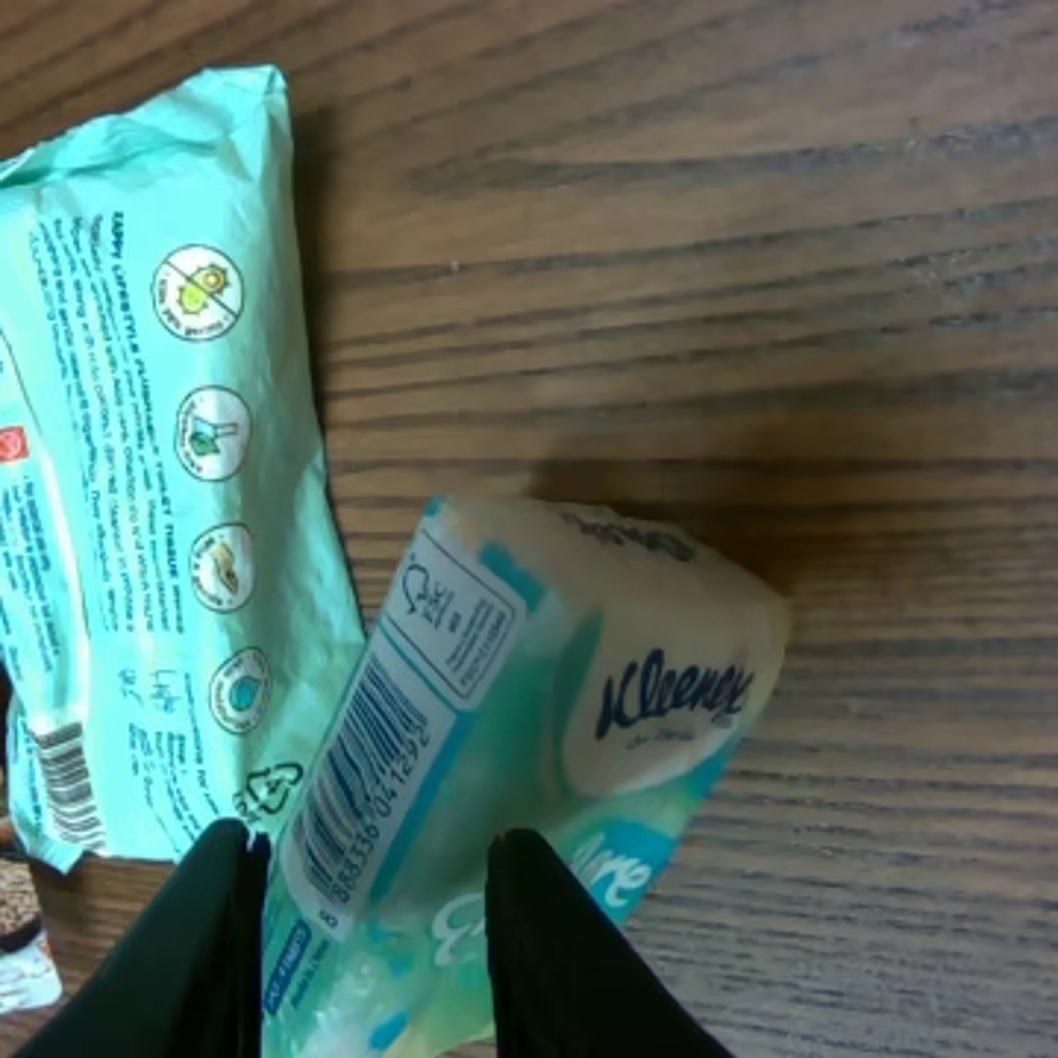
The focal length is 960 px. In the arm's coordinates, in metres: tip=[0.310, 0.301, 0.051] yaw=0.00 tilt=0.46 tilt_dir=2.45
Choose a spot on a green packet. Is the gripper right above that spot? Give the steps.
Green packet: pixel (80, 277)
Where the gripper would land: (401, 874)
Offset right in the image ≈ -0.061 m
Offset up in the image ≈ 0.063 m
Image right, in the arm's axes = (cos(yaw), sin(yaw)) = (cos(0.00), sin(0.00)) = (1.000, 0.000)
Image up, in the arm's axes = (-sin(yaw), cos(yaw)) = (0.000, 1.000)
Move = offset right × image right + offset up × image up = -0.061 × (1.000, 0.000) + 0.063 × (0.000, 1.000) = (-0.061, 0.063) m
Goal = tip + move = (0.310, 0.301) + (-0.061, 0.063) = (0.249, 0.364) m
Length of the move = √((-0.061)² + 0.063²) = 0.088 m
Lined up (within 0.02 m)? 0.088 ≥ 0.02, so no
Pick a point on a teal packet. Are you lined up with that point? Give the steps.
Teal packet: pixel (559, 692)
Where the gripper would land: (401, 874)
Offset right in the image ≈ 0.014 m
Offset up in the image ≈ 0.019 m
Image right, in the arm's axes = (cos(yaw), sin(yaw)) = (cos(0.00), sin(0.00)) = (1.000, 0.000)
Image up, in the arm's axes = (-sin(yaw), cos(yaw)) = (0.000, 1.000)
Move = offset right × image right + offset up × image up = 0.014 × (1.000, 0.000) + 0.019 × (0.000, 1.000) = (0.014, 0.019) m
Goal = tip + move = (0.310, 0.301) + (0.014, 0.019) = (0.324, 0.320) m
Length of the move = √(0.014² + 0.019²) = 0.024 m
Lined up (within 0.02 m)? 0.024 ≥ 0.02, so no
